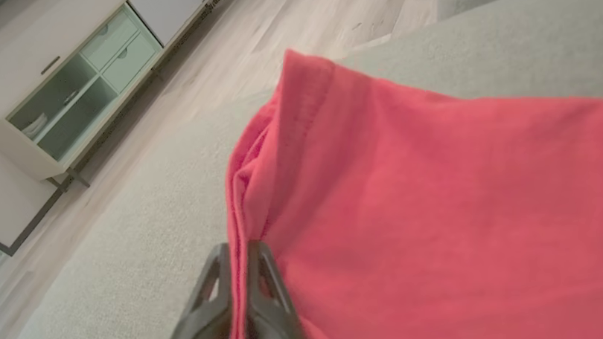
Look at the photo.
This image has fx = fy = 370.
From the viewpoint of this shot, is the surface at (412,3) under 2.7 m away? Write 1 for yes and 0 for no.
1
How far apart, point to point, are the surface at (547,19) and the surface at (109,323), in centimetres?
34.4 cm
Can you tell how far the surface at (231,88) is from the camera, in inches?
63.3 in
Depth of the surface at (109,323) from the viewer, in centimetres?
24.4 cm
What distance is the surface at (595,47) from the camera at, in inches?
7.9 in
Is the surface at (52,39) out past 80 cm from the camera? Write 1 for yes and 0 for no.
1
